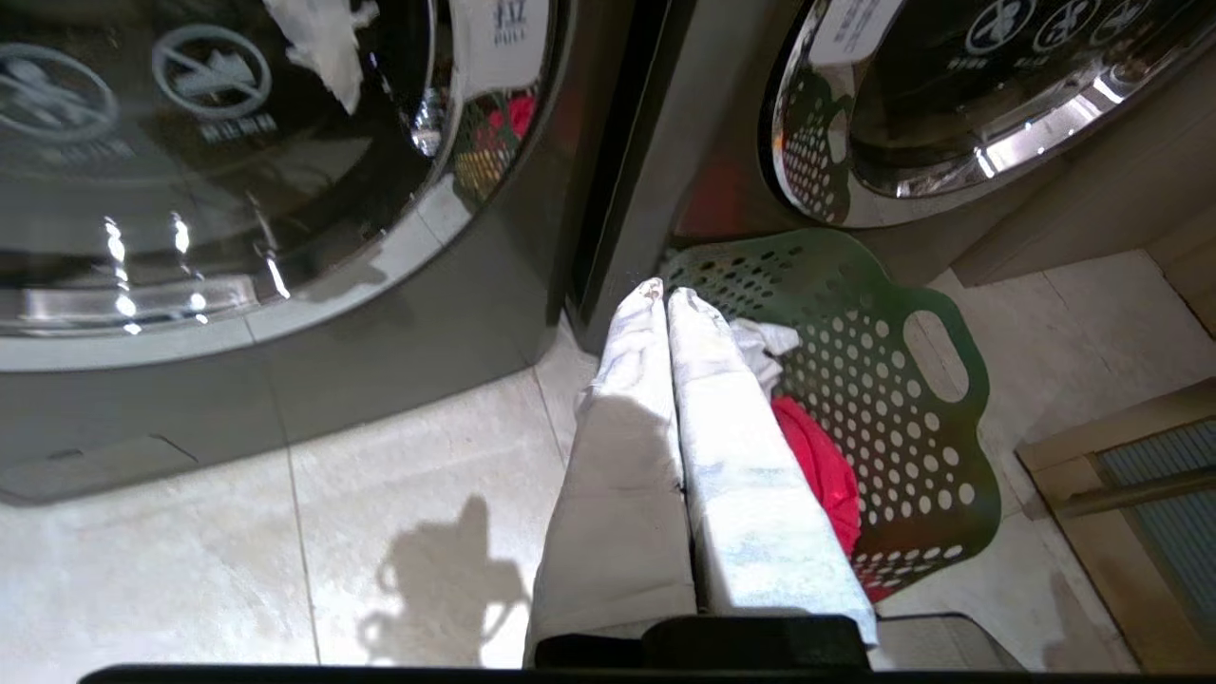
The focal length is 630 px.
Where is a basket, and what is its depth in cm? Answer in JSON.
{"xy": [883, 380], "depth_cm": 69.0}
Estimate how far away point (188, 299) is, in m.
0.457
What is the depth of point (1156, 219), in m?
1.068
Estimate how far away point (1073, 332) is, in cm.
108.9
